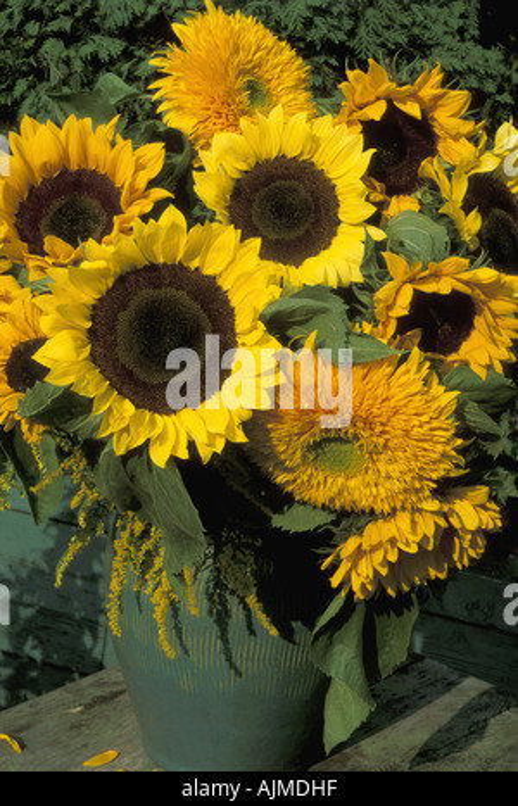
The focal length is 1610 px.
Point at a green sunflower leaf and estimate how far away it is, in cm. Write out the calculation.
Pixel: (342, 668)
Opposite edges: (341, 596), (344, 741)
Size in pixels = sqrt((344 - 341)^2 + (741 - 596)^2) = 145 px
Actual size ≈ 13.8 cm
Depth = focal length * actual size / size in pixels = 1610 * 13.8 / 145 = 153.2 cm
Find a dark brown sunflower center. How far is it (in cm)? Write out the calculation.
Pixel: (157, 330)
Opposite edges: (104, 375), (214, 280)
Size in pixels = sqrt((214 - 104)^2 + (375 - 280)^2) = 145 px
Actual size ≈ 12.1 cm
Depth = focal length * actual size / size in pixels = 1610 * 12.1 / 145 = 134.4 cm
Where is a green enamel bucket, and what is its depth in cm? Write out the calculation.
Pixel: (223, 687)
Opposite edges: (114, 644), (322, 725)
Size in pixels = sqrt((322 - 114)^2 + (725 - 644)^2) = 223 px
Actual size ≈ 22.8 cm
Depth = focal length * actual size / size in pixels = 1610 * 22.8 / 223 = 164.6 cm
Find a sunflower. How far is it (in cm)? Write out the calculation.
Pixel: (154, 323)
Opposite edges: (151, 458), (171, 206)
Size in pixels = sqrt((171 - 151)^2 + (458 - 206)^2) = 253 px
Actual size ≈ 20.9 cm
Depth = focal length * actual size / size in pixels = 1610 * 20.9 / 253 = 133.0 cm
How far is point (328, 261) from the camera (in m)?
1.426
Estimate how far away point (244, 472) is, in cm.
145.0
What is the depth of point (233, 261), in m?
1.347
